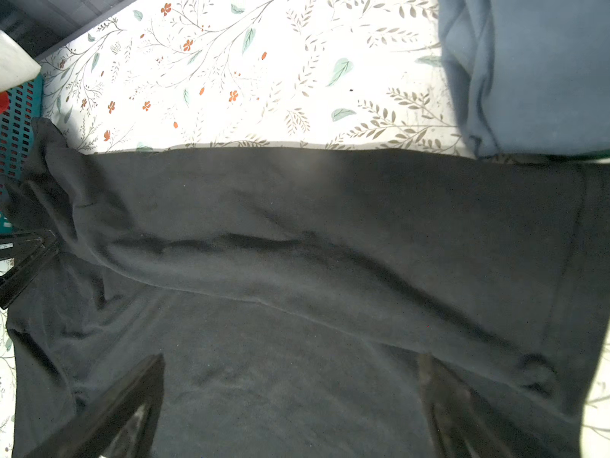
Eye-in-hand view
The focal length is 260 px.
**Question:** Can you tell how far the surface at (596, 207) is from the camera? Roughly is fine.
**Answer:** 6 inches

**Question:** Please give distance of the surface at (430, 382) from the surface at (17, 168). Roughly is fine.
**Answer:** 23 inches

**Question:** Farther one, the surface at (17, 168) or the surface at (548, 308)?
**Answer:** the surface at (17, 168)

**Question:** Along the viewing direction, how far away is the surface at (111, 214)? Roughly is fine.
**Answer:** 12 inches

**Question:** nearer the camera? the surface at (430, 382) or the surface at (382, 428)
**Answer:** the surface at (430, 382)

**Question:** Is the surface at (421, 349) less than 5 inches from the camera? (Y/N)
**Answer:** N

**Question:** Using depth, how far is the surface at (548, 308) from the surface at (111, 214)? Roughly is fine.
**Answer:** 16 inches

